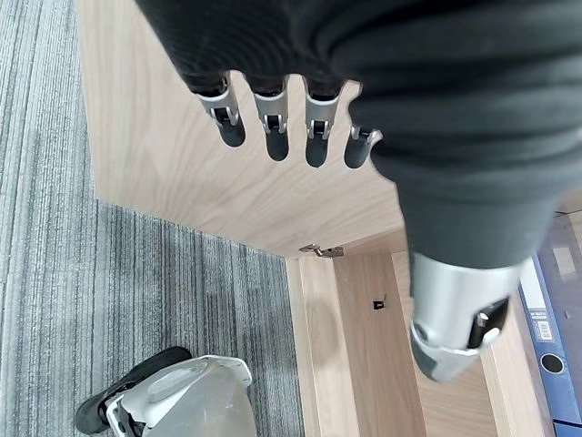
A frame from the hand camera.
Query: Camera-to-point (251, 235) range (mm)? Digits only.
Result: 625
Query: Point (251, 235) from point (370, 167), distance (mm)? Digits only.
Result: 353
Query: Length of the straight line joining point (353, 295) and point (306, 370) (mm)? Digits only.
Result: 226
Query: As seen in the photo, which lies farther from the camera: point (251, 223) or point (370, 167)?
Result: point (251, 223)
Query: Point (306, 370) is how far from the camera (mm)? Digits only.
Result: 677
